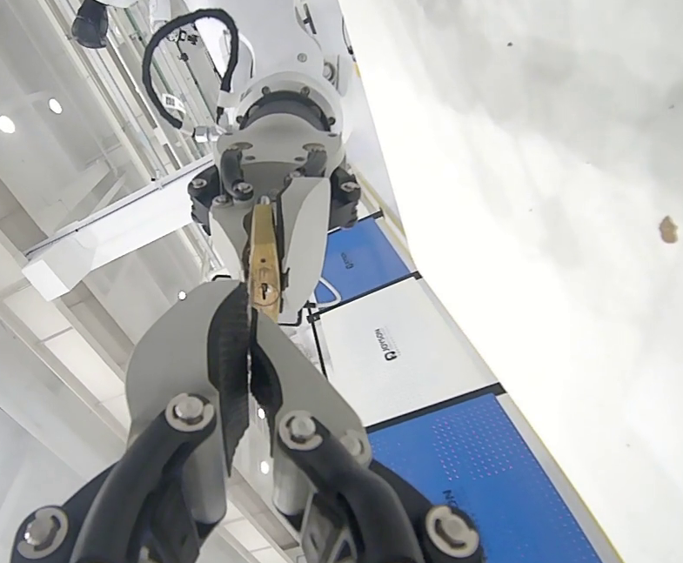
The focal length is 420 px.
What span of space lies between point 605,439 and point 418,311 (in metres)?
3.17

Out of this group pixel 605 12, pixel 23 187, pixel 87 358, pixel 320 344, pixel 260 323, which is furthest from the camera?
pixel 23 187

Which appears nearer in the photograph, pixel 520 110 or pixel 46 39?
pixel 520 110

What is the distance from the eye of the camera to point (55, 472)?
335.5 cm

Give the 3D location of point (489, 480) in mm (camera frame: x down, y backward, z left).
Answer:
(1046, -2243, -780)

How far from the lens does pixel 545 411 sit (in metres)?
0.46

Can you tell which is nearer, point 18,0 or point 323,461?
point 323,461

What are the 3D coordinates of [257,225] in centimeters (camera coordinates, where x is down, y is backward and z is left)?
(-2.2, -16.2, 3.2)

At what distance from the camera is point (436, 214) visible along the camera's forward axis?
1.933ft

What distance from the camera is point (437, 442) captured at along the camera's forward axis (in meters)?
2.50

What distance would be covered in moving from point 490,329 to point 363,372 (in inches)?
103.58

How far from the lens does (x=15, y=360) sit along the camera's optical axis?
3.38 m

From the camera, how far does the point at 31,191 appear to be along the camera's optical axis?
4.36m

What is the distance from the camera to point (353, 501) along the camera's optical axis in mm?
73

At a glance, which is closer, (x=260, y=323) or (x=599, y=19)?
(x=260, y=323)

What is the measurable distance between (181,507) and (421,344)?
319.8 cm

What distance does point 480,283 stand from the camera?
51.8 cm

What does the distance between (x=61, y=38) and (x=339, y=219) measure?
6.16m

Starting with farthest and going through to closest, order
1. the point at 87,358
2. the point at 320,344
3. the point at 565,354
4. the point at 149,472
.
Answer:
the point at 87,358
the point at 320,344
the point at 565,354
the point at 149,472

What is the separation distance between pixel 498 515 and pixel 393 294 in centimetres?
198.2

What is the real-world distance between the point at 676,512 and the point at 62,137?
623.8cm

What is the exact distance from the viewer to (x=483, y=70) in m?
0.33

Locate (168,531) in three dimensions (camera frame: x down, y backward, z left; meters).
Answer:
(0.048, -0.070, 0.032)
